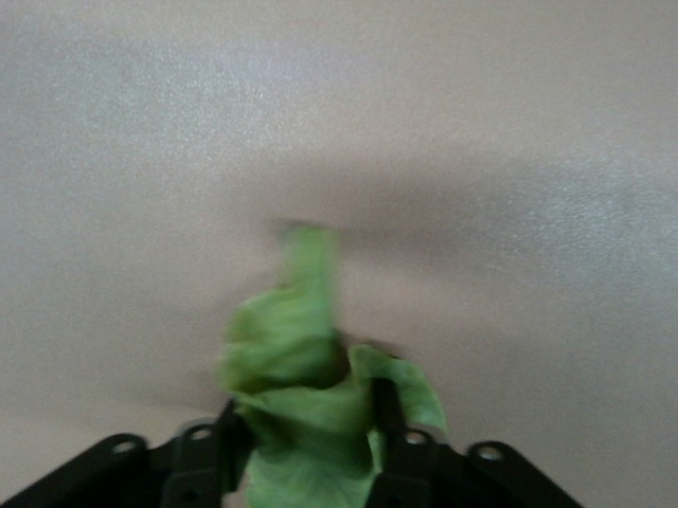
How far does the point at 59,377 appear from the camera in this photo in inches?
6.22

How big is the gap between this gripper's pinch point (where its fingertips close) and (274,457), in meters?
0.03

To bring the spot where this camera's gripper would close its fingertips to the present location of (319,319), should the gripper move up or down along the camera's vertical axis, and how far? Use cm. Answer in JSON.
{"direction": "up", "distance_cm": 4.1}

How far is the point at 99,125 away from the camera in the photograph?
0.446 feet

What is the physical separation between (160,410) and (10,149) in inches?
4.23

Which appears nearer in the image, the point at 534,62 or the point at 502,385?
the point at 534,62

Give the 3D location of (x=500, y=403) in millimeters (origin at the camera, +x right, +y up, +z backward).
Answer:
(61, -56, -157)

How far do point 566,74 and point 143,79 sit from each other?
136 mm

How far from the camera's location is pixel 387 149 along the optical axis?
136 millimetres

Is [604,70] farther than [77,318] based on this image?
No

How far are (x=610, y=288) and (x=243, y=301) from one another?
13.2 cm

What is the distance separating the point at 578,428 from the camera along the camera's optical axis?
6.24 inches

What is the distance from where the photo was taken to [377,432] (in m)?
0.14

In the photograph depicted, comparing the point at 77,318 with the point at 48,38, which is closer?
the point at 48,38

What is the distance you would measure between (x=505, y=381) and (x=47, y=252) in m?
0.17

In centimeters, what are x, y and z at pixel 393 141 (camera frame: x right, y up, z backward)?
(1.7, 3.9, -13.5)

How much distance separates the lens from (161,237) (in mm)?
144

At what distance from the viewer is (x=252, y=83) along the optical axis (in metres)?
0.13

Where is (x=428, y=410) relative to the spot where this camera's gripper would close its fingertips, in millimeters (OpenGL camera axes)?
(41, 8, 17)

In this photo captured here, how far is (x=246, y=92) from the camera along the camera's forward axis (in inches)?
5.23

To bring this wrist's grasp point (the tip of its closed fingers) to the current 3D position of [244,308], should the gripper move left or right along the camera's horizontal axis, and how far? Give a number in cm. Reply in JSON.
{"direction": "left", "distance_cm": 2.4}

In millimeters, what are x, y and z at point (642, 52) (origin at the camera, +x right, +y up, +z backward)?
(94, 65, -127)

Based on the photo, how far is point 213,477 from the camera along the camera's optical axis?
0.09 meters

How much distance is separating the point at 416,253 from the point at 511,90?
0.06 meters

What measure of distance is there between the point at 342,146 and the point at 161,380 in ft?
0.36
